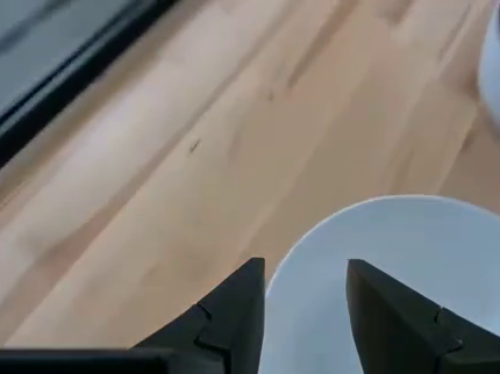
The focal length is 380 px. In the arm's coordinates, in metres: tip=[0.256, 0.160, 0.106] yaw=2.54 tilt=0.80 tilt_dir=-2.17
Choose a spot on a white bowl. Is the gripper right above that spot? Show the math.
White bowl: at (457, 253)
Going straight down, the gripper lands at: (299, 336)
Offset right in the picture ≈ 0.093 m
Offset up in the picture ≈ 0.043 m
Picture right, in the arm's axes = (cos(yaw), sin(yaw)) = (cos(2.54), sin(2.54)) = (-0.824, 0.566)
Picture up, in the arm's axes = (-sin(yaw), cos(yaw)) = (-0.566, -0.824)
Move = offset right × picture right + offset up × picture up = 0.093 × (-0.824, 0.566) + 0.043 × (-0.566, -0.824) = (-0.101, 0.017) m
Target = tip + move = (0.256, 0.160) + (-0.101, 0.017) = (0.155, 0.177) m
Length of the move = √((-0.101)² + 0.017²) = 0.102 m
Lined up (within 0.02 m)? 0.102 ≥ 0.02, so no
